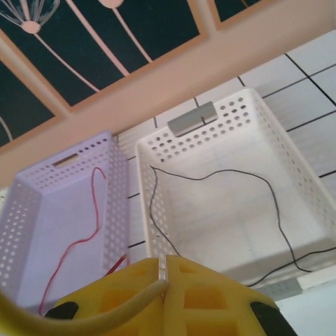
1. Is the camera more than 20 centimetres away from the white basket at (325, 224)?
Yep
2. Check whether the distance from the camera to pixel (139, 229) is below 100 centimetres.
Yep
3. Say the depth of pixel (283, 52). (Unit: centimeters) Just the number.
58.2
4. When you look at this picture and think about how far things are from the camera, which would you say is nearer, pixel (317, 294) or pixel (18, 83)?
pixel (317, 294)
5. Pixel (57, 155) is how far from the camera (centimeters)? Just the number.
56.0
